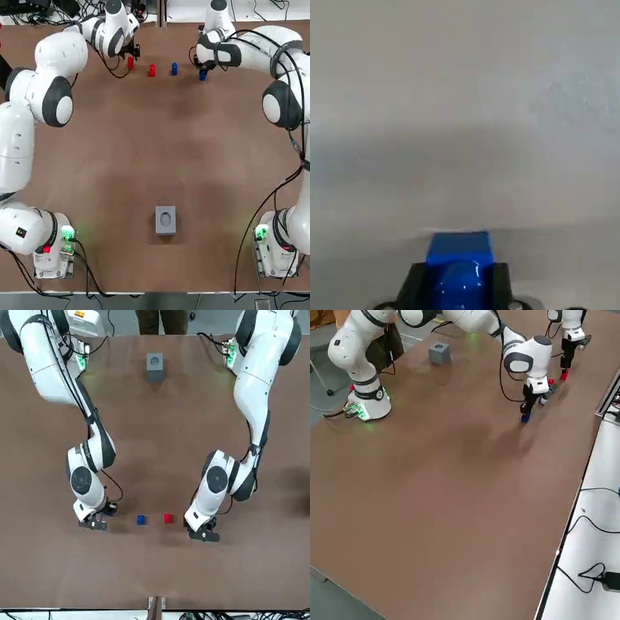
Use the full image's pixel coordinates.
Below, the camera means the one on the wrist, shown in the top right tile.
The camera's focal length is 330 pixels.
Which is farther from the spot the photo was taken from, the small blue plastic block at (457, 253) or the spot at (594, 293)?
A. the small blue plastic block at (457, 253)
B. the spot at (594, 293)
B.
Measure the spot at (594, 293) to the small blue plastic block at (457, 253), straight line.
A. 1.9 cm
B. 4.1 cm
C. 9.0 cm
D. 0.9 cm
C.
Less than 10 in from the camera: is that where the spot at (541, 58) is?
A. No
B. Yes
B.
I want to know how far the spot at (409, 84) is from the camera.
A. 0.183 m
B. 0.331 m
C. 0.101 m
A.
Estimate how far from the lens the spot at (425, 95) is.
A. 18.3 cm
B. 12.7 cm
A.
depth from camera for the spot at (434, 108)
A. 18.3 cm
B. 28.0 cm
A.
